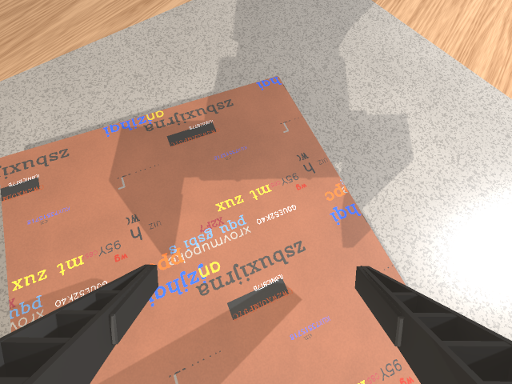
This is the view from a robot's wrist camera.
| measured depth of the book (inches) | 5.0 |
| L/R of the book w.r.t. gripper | left |
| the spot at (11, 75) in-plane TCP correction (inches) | 6.6 to the left, 4.0 up |
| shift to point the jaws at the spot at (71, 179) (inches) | 3.8 to the left, 1.4 up |
